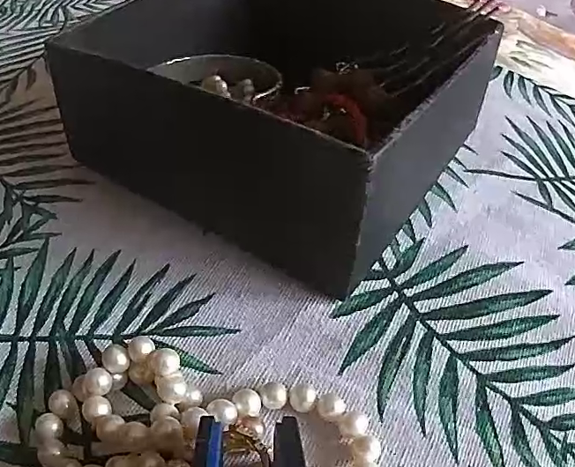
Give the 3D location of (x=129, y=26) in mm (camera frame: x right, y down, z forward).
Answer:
(-61, -84, 200)

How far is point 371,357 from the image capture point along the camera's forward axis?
152 millimetres

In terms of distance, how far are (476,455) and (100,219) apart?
0.146 m

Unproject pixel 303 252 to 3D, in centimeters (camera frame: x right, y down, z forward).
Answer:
(0.5, 0.6, 15.9)

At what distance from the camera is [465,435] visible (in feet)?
0.448

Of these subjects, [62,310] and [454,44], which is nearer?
[62,310]

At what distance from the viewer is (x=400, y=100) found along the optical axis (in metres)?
0.199

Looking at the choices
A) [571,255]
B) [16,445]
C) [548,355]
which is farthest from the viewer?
[571,255]

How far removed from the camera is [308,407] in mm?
134

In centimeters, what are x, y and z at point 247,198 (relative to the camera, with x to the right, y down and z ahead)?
(-1.2, -1.0, 16.0)

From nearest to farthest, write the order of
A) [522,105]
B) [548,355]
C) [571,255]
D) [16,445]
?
[16,445], [548,355], [571,255], [522,105]

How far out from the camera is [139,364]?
138mm

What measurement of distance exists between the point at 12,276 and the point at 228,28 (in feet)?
0.514

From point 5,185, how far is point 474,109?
19.3 cm

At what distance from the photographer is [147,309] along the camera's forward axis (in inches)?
6.31

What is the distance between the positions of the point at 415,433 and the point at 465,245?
0.077 metres

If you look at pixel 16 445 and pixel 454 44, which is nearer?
pixel 16 445

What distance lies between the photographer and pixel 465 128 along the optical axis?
214mm

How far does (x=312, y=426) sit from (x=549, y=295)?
0.324 ft

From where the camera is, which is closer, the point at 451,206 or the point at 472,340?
the point at 472,340

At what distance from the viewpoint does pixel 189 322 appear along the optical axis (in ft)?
0.519

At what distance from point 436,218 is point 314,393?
0.293ft

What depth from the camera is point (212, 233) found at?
0.184 meters
